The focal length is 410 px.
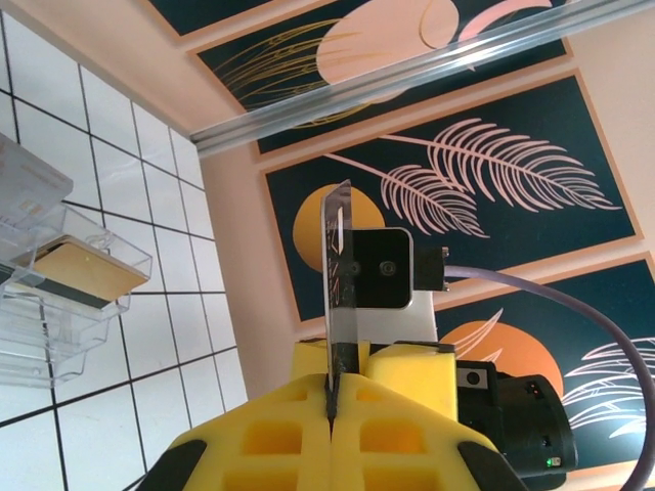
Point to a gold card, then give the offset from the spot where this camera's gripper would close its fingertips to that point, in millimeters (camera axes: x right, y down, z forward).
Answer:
(82, 268), offset (-190, -18, 217)

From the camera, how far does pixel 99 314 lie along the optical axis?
35.9cm

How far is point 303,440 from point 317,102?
807mm

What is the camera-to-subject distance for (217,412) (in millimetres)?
606

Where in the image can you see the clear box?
(42, 307)

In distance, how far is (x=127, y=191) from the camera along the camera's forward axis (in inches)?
21.10

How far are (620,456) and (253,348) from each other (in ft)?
2.155

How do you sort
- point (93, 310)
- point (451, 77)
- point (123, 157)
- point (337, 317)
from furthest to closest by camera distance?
point (451, 77)
point (123, 157)
point (93, 310)
point (337, 317)

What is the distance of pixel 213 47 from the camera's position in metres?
0.599

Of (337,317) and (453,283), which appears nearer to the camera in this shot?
(337,317)

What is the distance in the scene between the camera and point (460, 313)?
73.0 cm

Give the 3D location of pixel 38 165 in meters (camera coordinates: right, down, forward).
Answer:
(-0.184, -0.053, 0.256)

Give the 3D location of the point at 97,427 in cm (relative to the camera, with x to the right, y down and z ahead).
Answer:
(-22.0, 17.3, 38.7)

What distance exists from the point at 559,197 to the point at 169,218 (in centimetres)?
66.7

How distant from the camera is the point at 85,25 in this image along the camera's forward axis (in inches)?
19.53

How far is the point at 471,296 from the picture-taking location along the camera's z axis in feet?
2.396

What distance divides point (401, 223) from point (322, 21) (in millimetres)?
368

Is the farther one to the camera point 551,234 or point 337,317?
point 551,234

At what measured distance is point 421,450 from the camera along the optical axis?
2.60 inches
